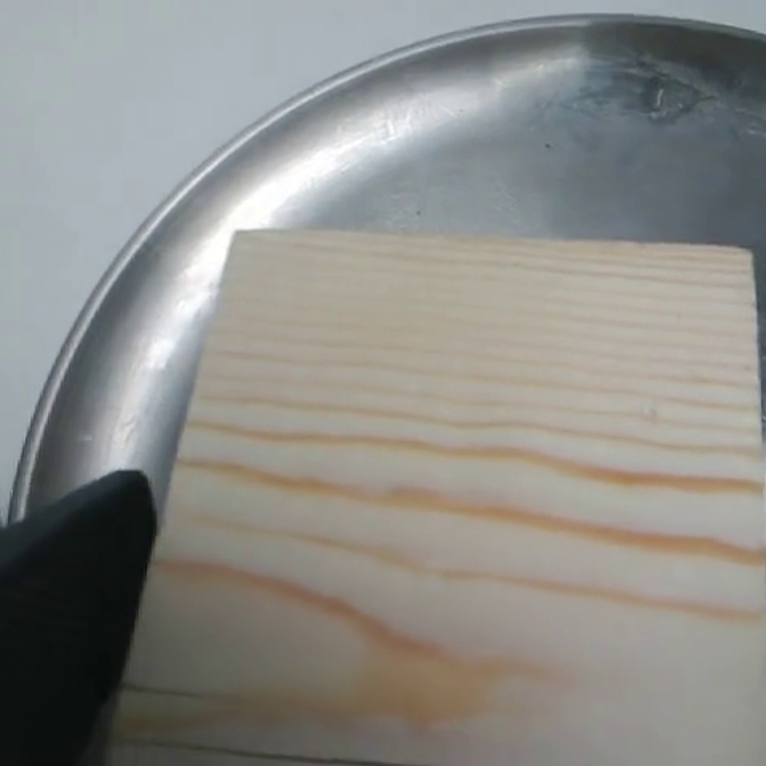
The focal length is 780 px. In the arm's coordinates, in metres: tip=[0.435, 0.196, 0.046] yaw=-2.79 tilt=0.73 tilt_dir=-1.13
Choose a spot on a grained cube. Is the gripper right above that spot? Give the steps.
Grained cube: at (471, 399)
Spot straight below the gripper: (463, 572)
Gap right in the picture ≈ 0.002 m
Gap up in the picture ≈ 0.020 m
Picture right, in the arm's axes = (cos(yaw), sin(yaw)) = (cos(-2.79), sin(-2.79)) = (-0.939, -0.344)
Picture up, in the arm's axes = (-sin(yaw), cos(yaw)) = (0.344, -0.939)
Move = gap right × picture right + gap up × picture up = 0.002 × (-0.939, -0.344) + 0.020 × (0.344, -0.939) = (0.005, -0.019) m
Target = tip + move = (0.435, 0.196) + (0.005, -0.019) = (0.440, 0.177) m
Distance to move = √(0.005² + (-0.019)²) = 0.01965 m
Lined up (within 0.02 m)? 0.01965 < 0.02, so yes
